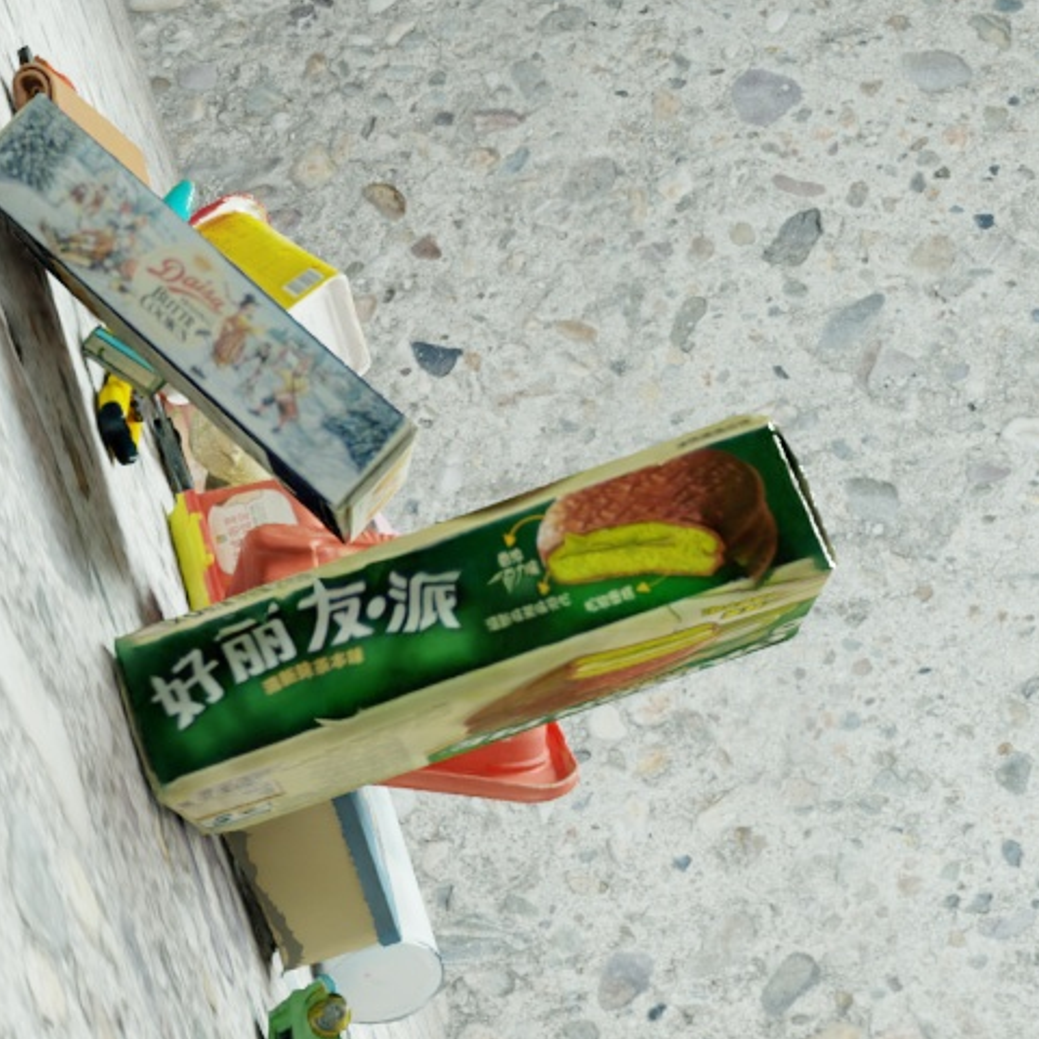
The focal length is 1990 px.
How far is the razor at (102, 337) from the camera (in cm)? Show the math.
Opposite edges: (181, 181), (145, 393)
Physical size across the view ≈ 10.2 cm
Apparent size = √((181 - 145)² + (393 - 181)²) = 215 px
Distance from the camera = focal length × physical size / apparent size = 1990 × 10.2 / 215 = 94.4 cm
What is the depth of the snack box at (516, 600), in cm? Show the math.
Opposite edges: (138, 749), (816, 508)
Physical size across the view ≈ 25.6 cm
Apparent size = √((816 - 138)² + (749 - 508)²) = 720 px
Distance from the camera = focal length × physical size / apparent size = 1990 × 25.6 / 720 = 70.8 cm
